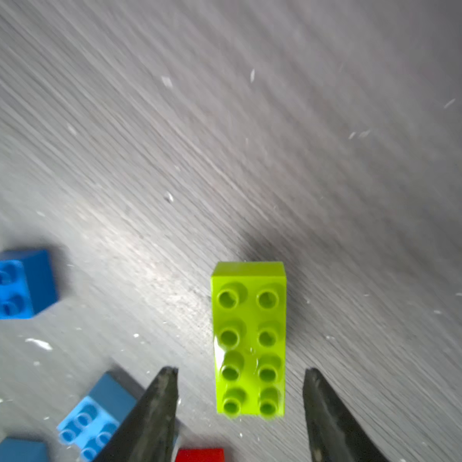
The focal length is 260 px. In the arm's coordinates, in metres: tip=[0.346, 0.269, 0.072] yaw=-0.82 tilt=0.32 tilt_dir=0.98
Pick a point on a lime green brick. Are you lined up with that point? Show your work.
Lime green brick: at (248, 340)
Spot straight below the gripper: (256, 355)
Error right in the image ≈ -0.003 m
Error up in the image ≈ 0.007 m
Image right, in the arm's axes = (cos(yaw), sin(yaw)) = (cos(-0.82), sin(-0.82)) = (0.682, -0.731)
Image up, in the arm's axes = (-sin(yaw), cos(yaw)) = (0.731, 0.682)
Move = error right × image right + error up × image up = -0.003 × (0.682, -0.731) + 0.007 × (0.731, 0.682) = (0.003, 0.007) m
Target = tip + move = (0.346, 0.269) + (0.003, 0.007) = (0.349, 0.276) m
Length of the move = √(0.003² + 0.007²) = 0.008 m
Lined up (within 0.02 m)? 0.008 < 0.02, so yes
